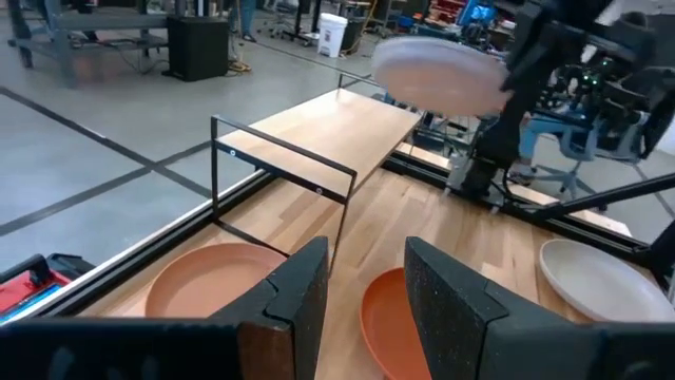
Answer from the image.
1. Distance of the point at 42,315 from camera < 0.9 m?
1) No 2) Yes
2)
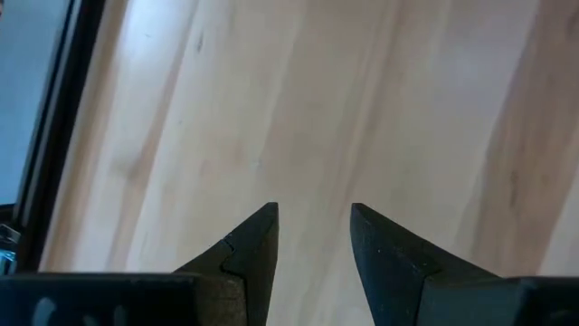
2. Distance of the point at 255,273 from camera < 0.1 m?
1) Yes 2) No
1)
